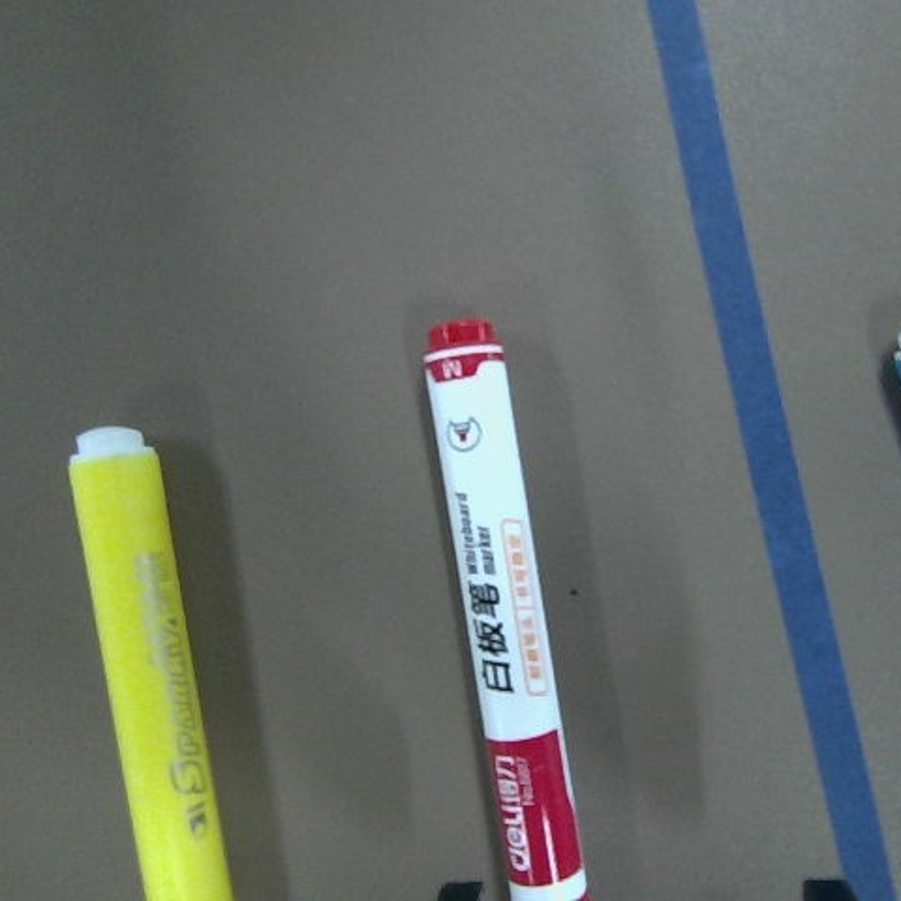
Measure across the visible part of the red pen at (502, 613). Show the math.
True span ≈ 1.5 cm
Edge pixels: (466, 619), (542, 607)
Span in pixels = √((542 - 466)² + (619 - 607)²) = 77 px
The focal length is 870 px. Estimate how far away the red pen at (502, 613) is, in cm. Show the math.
Depth = focal length × true span / span in pixels = 870 × 1.5 / 77 = 16.9 cm
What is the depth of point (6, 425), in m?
0.176
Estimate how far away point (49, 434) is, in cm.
17.6
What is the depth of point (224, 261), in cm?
17.8
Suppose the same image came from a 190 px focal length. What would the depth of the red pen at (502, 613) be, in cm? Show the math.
Depth = focal length × true span / span in pixels = 190 × 1.5 / 77 = 3.7 cm
